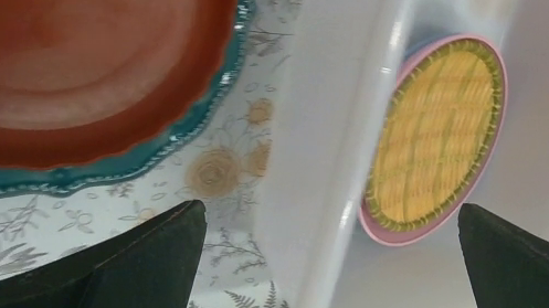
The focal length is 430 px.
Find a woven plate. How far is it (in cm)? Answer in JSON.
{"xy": [445, 110], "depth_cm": 39.0}
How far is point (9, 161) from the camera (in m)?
0.20
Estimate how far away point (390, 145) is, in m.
0.35
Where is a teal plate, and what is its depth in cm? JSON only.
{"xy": [64, 181], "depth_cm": 22.1}
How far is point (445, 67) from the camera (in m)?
0.35
